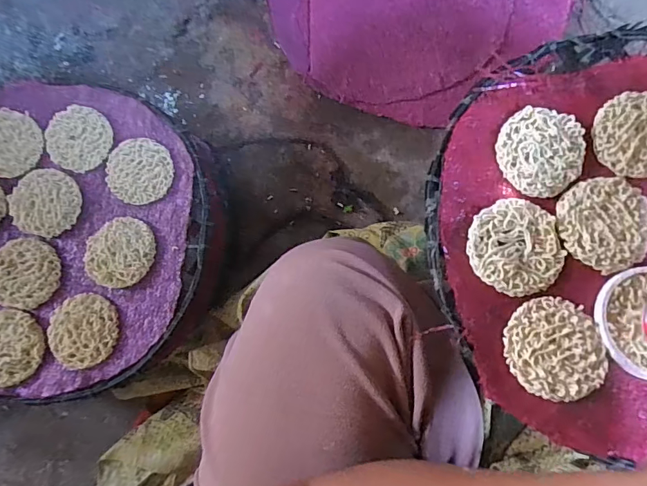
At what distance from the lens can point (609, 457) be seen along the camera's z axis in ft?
1.06

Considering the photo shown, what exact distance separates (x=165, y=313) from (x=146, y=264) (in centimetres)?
5.7

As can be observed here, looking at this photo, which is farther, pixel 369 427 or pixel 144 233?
pixel 144 233

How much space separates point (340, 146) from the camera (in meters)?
0.59

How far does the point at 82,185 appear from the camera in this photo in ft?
1.66

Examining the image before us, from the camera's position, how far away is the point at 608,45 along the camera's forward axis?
39.2cm

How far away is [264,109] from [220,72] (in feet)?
0.26

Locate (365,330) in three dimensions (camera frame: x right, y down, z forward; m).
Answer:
(0.034, 0.070, 0.359)

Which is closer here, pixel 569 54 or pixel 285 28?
pixel 569 54

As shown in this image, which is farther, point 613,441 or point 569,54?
point 569,54

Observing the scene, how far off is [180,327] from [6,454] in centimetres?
26.7

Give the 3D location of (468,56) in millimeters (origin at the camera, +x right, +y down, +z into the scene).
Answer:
(199, -256, 612)

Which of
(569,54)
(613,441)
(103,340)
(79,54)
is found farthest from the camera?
(79,54)

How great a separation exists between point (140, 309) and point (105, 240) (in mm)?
86

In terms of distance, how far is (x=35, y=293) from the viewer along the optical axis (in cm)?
47.7

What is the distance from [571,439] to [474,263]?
143 mm

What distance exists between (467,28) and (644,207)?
0.38 meters

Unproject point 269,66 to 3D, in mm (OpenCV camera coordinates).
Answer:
(-73, -237, 601)

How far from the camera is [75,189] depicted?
503mm

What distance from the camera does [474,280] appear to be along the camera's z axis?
353 mm

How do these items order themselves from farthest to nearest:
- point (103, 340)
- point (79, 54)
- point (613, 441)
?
point (79, 54) → point (103, 340) → point (613, 441)

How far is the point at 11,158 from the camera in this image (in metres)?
0.50

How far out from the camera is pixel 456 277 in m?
0.35
